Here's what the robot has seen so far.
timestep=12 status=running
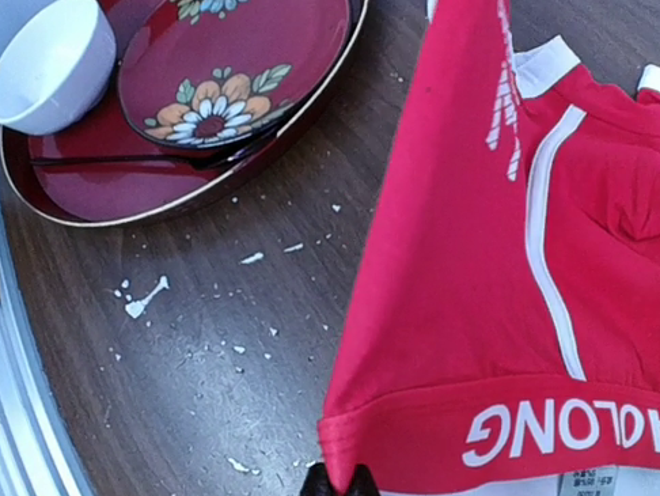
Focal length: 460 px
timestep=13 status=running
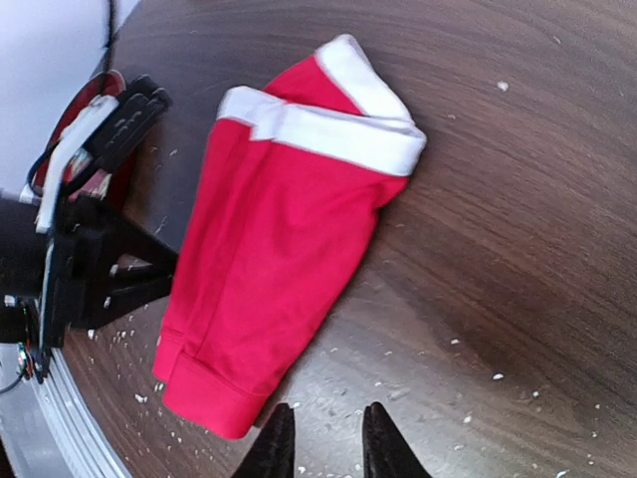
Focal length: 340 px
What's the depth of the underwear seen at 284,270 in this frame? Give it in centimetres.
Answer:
17.0
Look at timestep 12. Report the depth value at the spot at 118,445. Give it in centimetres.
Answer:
22.4
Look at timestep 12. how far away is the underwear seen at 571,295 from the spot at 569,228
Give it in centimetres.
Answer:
3.0
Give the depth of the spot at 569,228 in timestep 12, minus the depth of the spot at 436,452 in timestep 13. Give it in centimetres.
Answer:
4.9
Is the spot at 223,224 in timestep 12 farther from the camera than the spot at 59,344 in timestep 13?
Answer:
yes
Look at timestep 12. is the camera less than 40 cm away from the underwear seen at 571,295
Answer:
yes
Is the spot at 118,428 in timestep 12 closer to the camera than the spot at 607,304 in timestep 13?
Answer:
no
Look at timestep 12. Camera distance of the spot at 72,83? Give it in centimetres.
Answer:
24.9
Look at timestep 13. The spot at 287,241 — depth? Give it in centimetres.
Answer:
17.1
